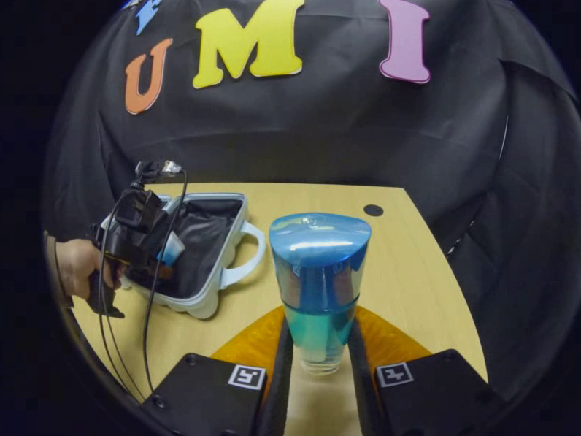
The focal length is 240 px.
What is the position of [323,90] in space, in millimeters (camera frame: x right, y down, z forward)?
(78, -389, 518)

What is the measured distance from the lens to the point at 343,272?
8.2 centimetres

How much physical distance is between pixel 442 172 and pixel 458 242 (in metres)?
0.406

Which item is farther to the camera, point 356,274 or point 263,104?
point 263,104

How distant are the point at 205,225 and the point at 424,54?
0.793 meters

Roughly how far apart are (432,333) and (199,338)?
0.396 metres

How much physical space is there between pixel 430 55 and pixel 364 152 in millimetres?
414

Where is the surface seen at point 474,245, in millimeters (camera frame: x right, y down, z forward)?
(726, 136, 682)

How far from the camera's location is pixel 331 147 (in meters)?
0.629

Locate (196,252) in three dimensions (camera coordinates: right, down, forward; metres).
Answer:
(-0.208, 0.086, 0.464)

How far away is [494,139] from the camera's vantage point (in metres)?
0.490

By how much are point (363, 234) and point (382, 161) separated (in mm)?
634

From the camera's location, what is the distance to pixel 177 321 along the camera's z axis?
1.128 feet

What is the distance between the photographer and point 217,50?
47.7 centimetres

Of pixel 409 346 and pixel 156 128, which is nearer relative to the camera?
pixel 409 346

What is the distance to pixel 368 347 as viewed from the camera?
89 mm

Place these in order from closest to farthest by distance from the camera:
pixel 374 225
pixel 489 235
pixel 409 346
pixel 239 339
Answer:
pixel 409 346
pixel 239 339
pixel 374 225
pixel 489 235

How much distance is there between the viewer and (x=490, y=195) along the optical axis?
0.591m

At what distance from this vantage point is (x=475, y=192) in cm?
62.7

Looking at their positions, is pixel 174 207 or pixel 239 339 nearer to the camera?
pixel 239 339

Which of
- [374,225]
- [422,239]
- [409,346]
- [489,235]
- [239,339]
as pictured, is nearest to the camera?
[409,346]

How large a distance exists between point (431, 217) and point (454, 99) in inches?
19.48

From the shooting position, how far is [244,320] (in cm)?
35.2
